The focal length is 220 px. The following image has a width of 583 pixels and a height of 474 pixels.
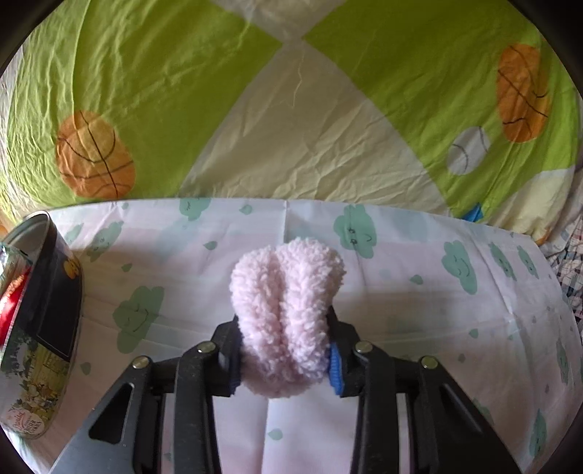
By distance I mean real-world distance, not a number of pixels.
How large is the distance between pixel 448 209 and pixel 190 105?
0.33 meters

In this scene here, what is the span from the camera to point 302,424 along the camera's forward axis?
0.321 ft

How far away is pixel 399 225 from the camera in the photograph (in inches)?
8.67

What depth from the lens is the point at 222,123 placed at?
0.613 ft

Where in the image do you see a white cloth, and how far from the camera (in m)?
[418, 310], 0.151 m

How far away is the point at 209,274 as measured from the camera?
0.18m

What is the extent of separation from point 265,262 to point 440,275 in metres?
0.17

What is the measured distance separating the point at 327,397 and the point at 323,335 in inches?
2.31

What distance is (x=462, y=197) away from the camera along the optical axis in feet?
0.73

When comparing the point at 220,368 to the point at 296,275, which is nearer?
the point at 220,368

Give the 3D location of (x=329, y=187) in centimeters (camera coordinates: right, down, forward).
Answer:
(5.1, -7.1, 24.5)

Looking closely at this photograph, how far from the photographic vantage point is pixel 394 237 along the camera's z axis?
0.687ft

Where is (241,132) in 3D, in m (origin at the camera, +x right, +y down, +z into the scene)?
(-0.044, -0.116, 0.197)

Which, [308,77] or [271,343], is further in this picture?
[308,77]

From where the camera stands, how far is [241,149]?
21.3 cm

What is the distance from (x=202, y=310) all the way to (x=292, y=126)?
0.598 ft

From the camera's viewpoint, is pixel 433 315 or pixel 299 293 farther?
pixel 433 315

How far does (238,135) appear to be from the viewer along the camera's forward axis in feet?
0.65
